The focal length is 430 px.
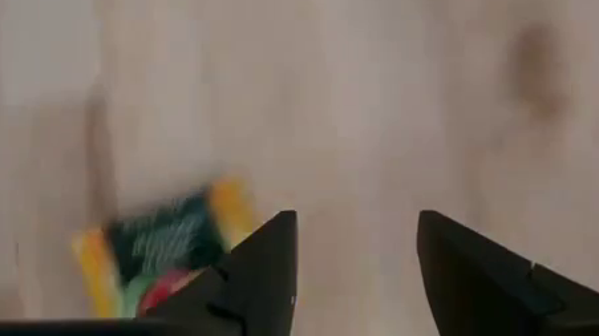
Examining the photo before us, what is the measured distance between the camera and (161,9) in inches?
6.79

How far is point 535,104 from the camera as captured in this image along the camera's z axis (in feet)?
0.473

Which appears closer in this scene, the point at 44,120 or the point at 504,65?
the point at 504,65

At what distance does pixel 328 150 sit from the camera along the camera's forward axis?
0.520ft

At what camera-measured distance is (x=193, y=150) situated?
0.169 m

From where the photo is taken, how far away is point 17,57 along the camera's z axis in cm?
18.5

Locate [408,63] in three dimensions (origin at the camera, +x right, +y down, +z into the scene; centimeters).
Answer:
(4.0, -3.8, 15.3)

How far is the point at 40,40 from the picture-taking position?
18.3 cm

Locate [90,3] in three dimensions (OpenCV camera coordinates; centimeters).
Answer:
(-8.6, -6.8, 17.9)

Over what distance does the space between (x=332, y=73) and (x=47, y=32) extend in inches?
4.80

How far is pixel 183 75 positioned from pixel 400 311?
0.121 metres

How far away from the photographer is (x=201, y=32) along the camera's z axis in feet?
0.554

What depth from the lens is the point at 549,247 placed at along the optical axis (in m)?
0.143

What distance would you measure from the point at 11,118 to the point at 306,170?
0.419 ft

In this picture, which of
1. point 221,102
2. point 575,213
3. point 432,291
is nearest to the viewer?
point 432,291

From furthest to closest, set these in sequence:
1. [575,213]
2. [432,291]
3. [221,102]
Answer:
1. [221,102]
2. [575,213]
3. [432,291]

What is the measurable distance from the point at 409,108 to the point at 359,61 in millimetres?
25

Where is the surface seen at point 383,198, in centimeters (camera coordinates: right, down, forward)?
(3.0, 1.1, 15.5)

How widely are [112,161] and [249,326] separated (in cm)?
13.5

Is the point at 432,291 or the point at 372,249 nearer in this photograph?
the point at 432,291

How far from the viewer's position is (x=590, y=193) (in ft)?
0.462

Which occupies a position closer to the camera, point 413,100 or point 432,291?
point 432,291

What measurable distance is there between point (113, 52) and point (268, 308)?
14.3 cm
